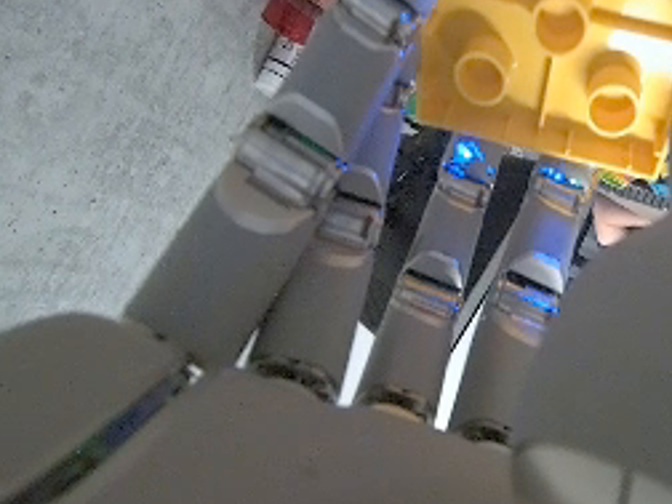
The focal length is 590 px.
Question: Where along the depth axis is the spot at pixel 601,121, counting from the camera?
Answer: About 12.9 cm.

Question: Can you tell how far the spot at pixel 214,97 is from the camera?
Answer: About 106.3 cm.

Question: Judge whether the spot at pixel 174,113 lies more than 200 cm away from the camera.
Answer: No.

